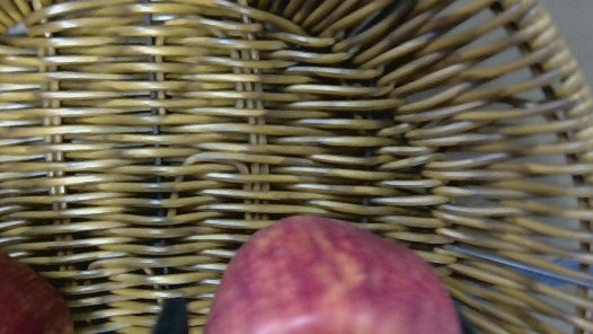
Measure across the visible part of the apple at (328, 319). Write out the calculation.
Real span ≈ 6.1 cm
Opposite edges: (208, 319), (458, 319)
Span in the image = 458 - 208 = 250 px
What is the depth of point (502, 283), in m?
0.170
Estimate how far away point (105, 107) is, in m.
0.169
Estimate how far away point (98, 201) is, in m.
0.175
